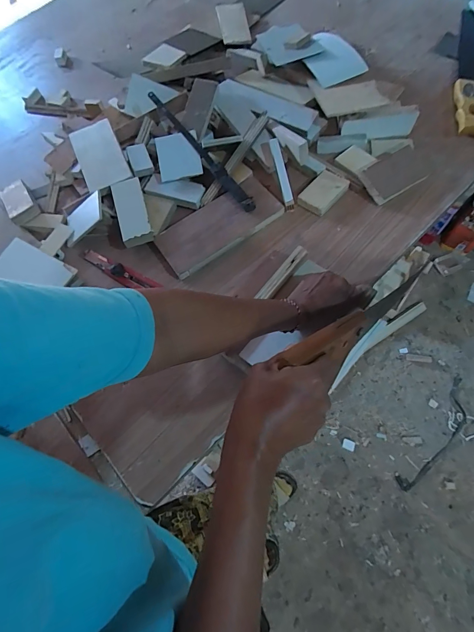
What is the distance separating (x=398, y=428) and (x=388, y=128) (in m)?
0.935

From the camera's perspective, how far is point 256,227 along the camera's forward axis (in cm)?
56.7

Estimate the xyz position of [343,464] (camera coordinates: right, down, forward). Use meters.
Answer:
(0.344, 0.480, 1.101)

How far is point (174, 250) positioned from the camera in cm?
55.9

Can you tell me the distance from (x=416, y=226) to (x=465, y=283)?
966mm

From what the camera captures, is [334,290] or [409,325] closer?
[334,290]

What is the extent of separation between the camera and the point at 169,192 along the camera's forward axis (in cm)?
60.8

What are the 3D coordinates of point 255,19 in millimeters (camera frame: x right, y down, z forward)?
(44, -724, 826)

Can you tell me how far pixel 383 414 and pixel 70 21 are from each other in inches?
60.36

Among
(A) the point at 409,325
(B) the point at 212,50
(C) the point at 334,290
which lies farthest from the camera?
(A) the point at 409,325

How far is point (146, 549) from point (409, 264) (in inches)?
52.50

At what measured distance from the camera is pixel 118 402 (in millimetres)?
486

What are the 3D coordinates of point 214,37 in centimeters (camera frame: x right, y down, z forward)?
(-5.2, -64.7, 78.6)

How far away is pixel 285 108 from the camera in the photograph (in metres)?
0.636

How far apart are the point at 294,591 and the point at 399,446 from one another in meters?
0.534

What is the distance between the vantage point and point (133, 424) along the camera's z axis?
474mm

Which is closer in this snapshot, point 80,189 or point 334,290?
point 334,290

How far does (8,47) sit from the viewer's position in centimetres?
93.4

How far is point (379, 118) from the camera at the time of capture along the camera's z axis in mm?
590

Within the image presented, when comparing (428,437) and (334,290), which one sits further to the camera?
(428,437)

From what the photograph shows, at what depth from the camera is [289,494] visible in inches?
41.59

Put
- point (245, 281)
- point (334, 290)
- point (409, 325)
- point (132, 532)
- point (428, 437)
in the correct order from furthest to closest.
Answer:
1. point (409, 325)
2. point (428, 437)
3. point (245, 281)
4. point (334, 290)
5. point (132, 532)

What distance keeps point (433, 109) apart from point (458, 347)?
87.1 centimetres
